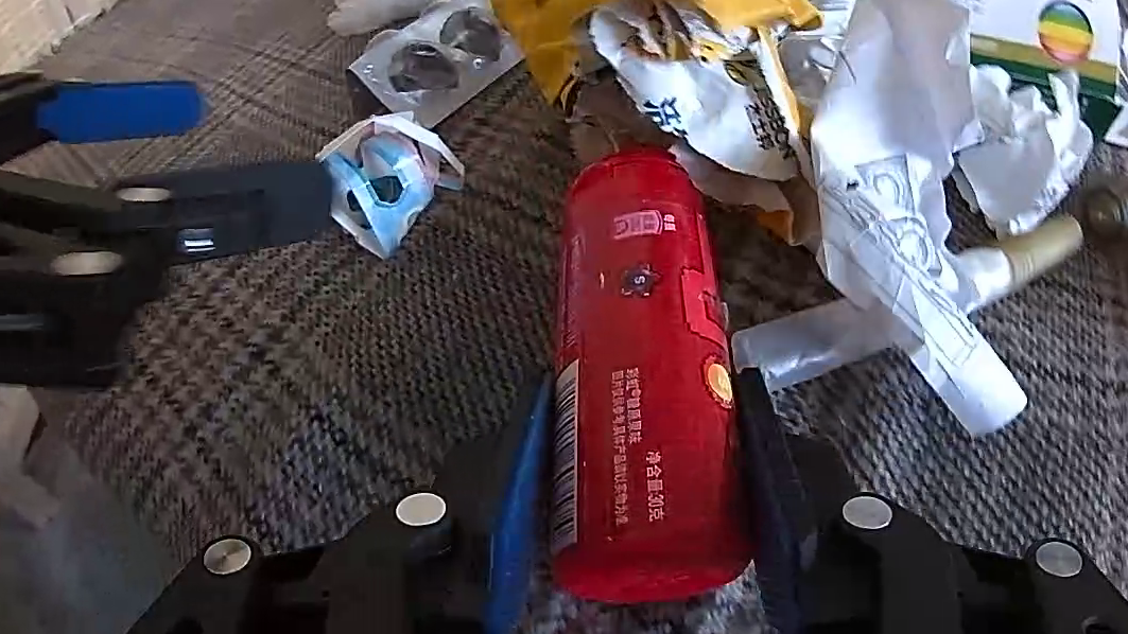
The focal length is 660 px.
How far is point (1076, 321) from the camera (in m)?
0.133
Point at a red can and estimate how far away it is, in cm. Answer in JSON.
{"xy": [646, 522], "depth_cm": 8.4}
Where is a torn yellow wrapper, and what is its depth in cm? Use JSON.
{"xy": [545, 0], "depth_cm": 15.9}
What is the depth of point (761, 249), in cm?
15.8
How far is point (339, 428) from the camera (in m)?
0.129
